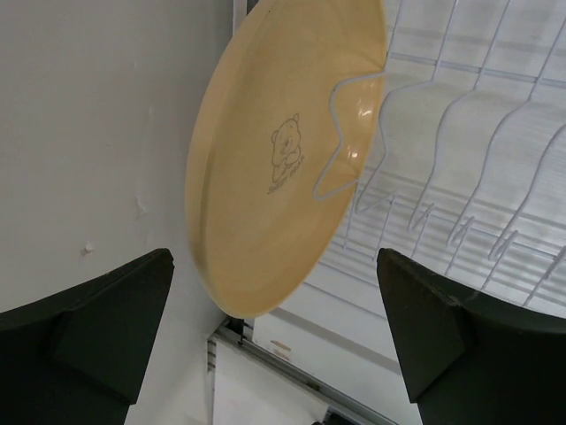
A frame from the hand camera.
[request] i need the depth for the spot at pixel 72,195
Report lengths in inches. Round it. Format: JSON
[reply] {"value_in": 10}
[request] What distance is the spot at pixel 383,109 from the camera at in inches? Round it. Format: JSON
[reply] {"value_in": 11}
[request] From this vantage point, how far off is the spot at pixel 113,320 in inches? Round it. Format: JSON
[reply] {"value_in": 4}
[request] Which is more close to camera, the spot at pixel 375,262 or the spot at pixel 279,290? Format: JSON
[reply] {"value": "spot at pixel 279,290"}
